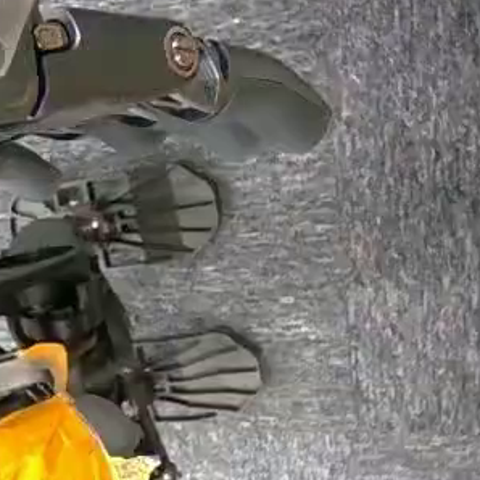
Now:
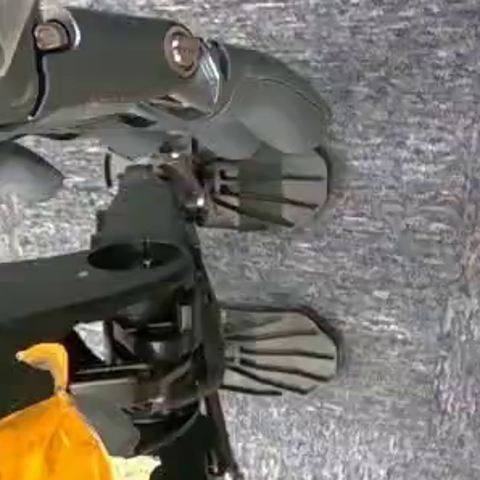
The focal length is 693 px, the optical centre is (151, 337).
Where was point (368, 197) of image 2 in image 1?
[256, 212]
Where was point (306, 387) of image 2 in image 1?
[237, 403]
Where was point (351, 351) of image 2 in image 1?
[272, 360]
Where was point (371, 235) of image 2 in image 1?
[266, 247]
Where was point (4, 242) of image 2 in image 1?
out of view
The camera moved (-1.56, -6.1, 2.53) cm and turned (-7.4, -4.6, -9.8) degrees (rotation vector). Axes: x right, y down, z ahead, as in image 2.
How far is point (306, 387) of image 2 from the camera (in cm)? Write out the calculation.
In image 1: (237, 403)
Lens distortion: small
Without the rotation = (237, 403) rotated by (7.4, 4.6, 9.8) degrees = (288, 332)
Parallax in y = 332 − 387 = -55 px
Pixels from centre = 332 − 337 = -5 px
Depth = (focal length × move down − pixels from centre × move ahead) ÷ parallax = (693 × (-6.1) − (-5) × 2.53) ÷ (-55) = (-4227.3 − (-12.65)) ÷ (-55) = -4214.65 ÷ (-55) = 76.6 cm
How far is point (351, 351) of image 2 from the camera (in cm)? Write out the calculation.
In image 1: (272, 360)
Lens distortion: small
Without the rotation = (272, 360) rotated by (7.4, 4.6, 9.8) degrees = (332, 296)
Parallax in y = 296 − 351 = -55 px
Pixels from centre = 296 − 337 = -41 px
Depth = (focal length × move down − pixels from centre × move ahead) ÷ parallax = (693 × (-6.1) − (-41) × 2.53) ÷ (-55) = (-4227.3 − (-103.73)) ÷ (-55) = -4123.57 ÷ (-55) = 75.0 cm
